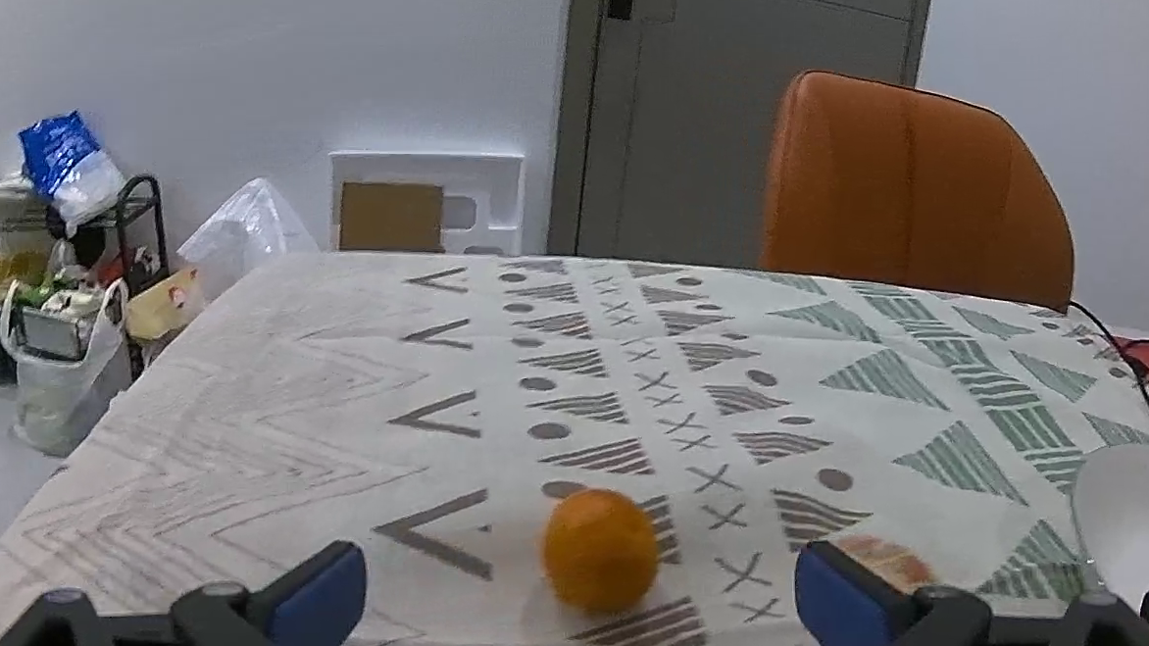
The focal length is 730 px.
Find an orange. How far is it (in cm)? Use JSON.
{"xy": [598, 550], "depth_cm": 23.0}
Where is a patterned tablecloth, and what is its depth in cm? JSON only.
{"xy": [246, 429], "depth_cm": 30.8}
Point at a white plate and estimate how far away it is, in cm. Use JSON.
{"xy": [1123, 509], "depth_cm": 28.1}
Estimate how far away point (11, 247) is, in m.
1.505
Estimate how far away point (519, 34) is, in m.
1.513
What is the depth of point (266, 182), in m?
1.501
